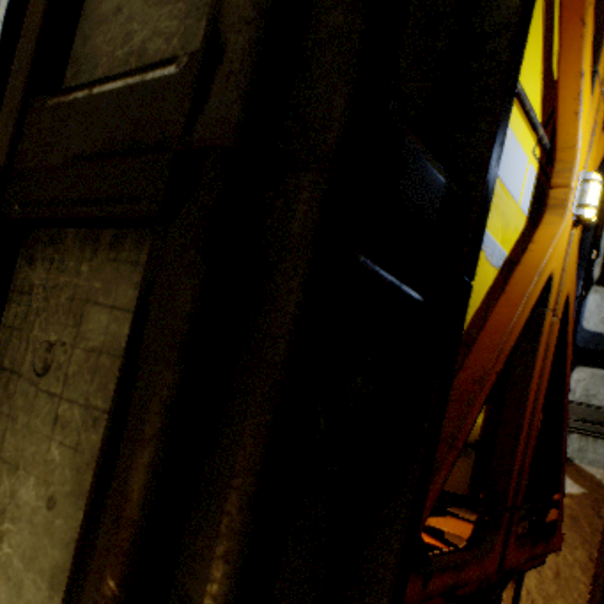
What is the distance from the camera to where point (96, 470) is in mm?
590

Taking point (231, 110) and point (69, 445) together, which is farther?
point (69, 445)

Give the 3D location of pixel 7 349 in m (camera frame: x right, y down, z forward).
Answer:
(-0.48, 0.08, 0.87)

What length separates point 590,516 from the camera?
3879mm

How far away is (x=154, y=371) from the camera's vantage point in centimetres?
58

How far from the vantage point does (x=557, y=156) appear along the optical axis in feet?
8.52

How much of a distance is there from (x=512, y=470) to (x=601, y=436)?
1.96 m

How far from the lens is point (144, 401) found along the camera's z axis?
57 centimetres

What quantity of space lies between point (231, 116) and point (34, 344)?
477mm

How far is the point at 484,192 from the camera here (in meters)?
0.94

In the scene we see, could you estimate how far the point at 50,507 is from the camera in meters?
0.71

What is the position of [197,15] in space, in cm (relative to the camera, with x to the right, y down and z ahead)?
(-15, -38, 79)

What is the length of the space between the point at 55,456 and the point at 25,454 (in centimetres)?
8

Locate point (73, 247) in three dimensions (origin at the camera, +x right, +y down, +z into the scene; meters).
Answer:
(-0.35, -0.08, 0.83)

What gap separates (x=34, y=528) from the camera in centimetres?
72

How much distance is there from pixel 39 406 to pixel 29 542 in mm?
190

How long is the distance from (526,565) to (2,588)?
2.95 m

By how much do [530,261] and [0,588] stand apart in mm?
2161

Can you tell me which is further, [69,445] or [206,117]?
[69,445]

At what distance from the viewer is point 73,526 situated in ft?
2.22
